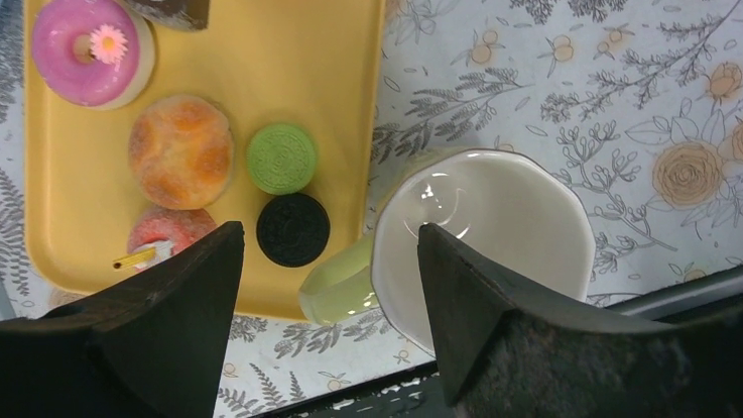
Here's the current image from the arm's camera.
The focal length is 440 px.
- If this photo were rotated a quarter turn clockwise, would the green roll end up above or below the pink donut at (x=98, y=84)?
- below
- If the camera pans right, will the pink donut drift toward the middle of the frame?
- no
- If the picture loses rows of pixels from its bottom, does the green roll outlast the pink donut?
- no
